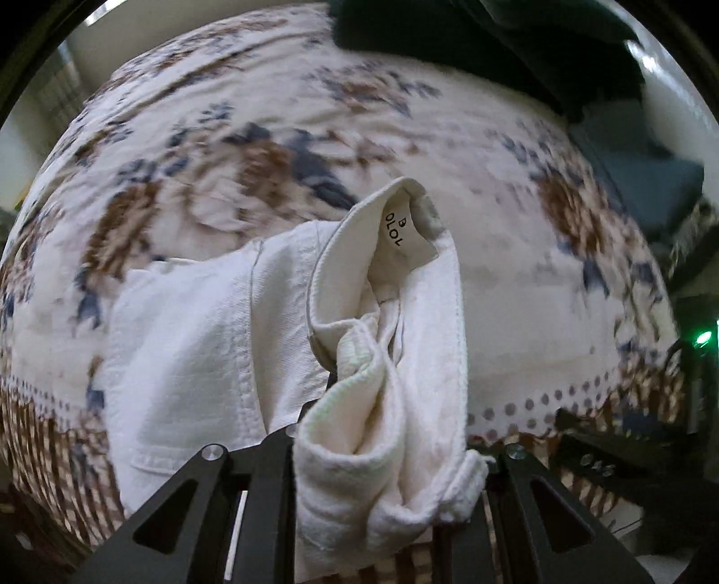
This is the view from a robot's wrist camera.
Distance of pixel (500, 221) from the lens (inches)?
6.5 inches
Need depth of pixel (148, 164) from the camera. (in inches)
6.9 inches
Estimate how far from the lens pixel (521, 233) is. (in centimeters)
16.2 centimeters
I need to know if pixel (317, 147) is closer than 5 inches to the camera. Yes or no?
no
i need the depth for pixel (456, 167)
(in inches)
7.0 inches
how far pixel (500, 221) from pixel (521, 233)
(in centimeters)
1.7 centimeters
